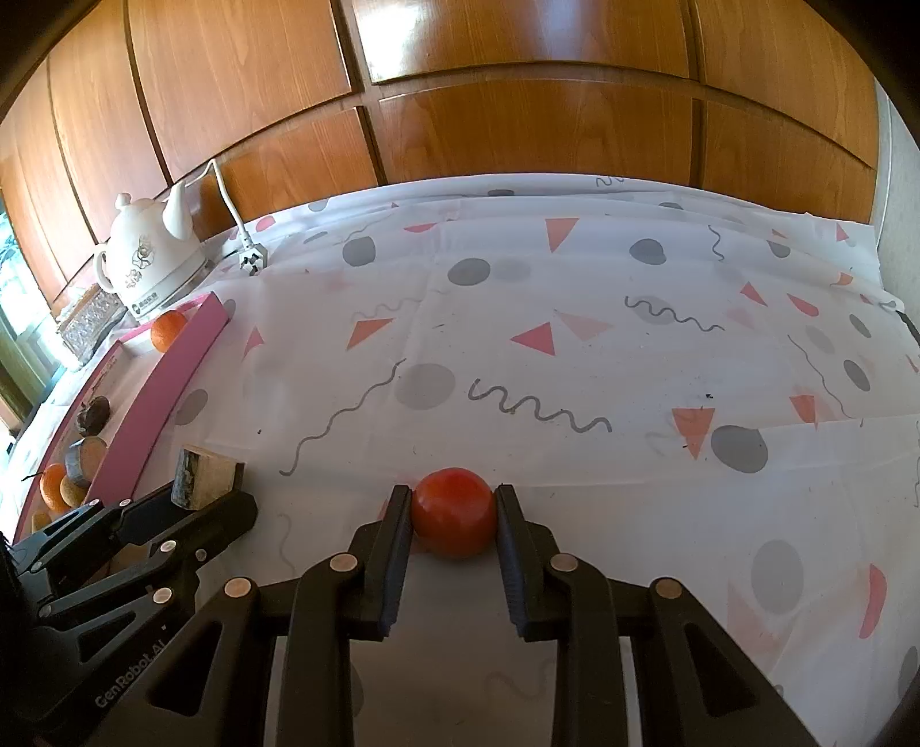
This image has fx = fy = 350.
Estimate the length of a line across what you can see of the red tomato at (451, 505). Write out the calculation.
True size ≈ 3.1 cm
Endpoints: (444, 468), (462, 558)
Size in pixels = √((462 − 444)² + (558 − 468)²) = 92 px
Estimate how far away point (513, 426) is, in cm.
15.0
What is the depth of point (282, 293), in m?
0.262
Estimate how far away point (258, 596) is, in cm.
6.6
